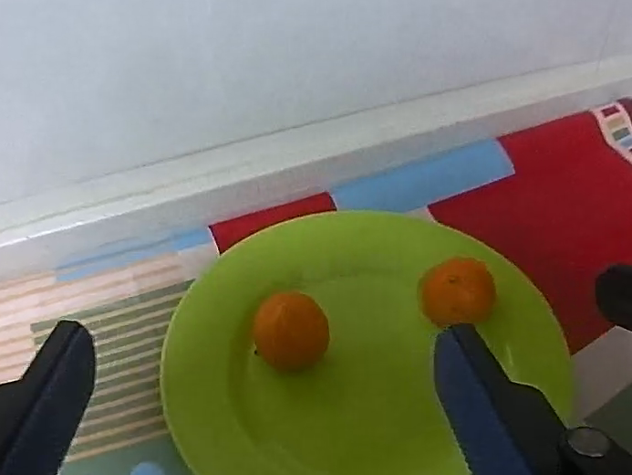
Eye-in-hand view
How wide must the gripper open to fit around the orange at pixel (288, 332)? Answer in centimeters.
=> It's about 3.9 cm across.
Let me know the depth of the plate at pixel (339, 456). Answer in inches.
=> Estimated at 9.8 in.
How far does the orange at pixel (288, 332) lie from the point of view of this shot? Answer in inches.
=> The orange at pixel (288, 332) sits about 10.8 in away.
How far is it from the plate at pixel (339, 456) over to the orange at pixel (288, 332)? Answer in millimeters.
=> Around 68 mm.
